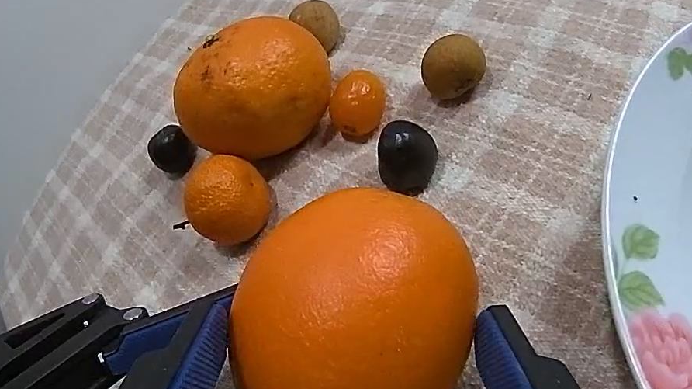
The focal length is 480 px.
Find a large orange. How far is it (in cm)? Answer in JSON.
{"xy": [353, 307], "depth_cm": 10.2}
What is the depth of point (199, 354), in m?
0.095
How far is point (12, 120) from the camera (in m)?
0.304
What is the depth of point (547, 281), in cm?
13.9
